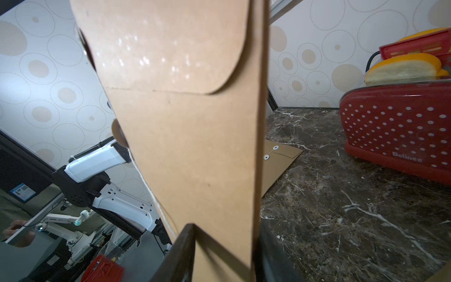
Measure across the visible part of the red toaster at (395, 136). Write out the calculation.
Physical span ≈ 18.6 cm
Endpoints: (395, 81), (395, 169)
Span in the image = 169 - 81 = 88 px
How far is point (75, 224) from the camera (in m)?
1.079
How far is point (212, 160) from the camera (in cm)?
6.5
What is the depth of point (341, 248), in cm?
32.3
